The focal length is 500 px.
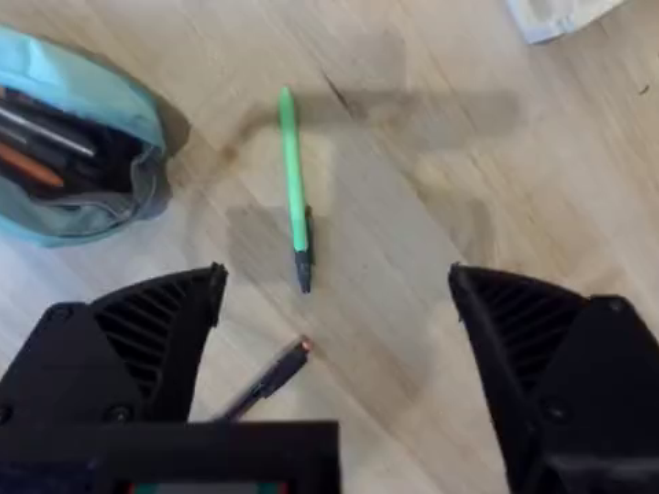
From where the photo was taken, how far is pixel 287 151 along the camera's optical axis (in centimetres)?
34.9

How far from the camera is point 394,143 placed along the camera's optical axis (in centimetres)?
35.6

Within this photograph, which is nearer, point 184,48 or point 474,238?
point 184,48

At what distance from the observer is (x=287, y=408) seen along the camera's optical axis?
1.335 ft

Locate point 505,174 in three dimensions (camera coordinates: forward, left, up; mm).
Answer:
(367, -129, 53)

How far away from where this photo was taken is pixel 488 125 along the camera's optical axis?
0.357 metres

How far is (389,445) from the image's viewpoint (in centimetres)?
42.3

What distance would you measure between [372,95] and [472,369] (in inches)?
9.09

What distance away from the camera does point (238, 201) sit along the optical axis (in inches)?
14.18

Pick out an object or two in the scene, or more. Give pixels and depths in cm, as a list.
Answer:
- green pen (294,185): 35.4 cm
- black pen (265,378): 39.3 cm

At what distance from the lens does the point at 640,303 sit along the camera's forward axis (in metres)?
0.402

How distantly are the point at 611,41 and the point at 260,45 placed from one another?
0.799 ft

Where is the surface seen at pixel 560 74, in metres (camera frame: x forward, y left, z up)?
(0.351, -0.163, 0.122)

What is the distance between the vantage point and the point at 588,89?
13.96 inches

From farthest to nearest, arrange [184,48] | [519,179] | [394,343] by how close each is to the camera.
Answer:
[394,343] > [519,179] > [184,48]

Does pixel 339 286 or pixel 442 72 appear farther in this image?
pixel 339 286

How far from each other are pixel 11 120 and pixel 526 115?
0.341 meters

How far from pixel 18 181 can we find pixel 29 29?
0.100 meters
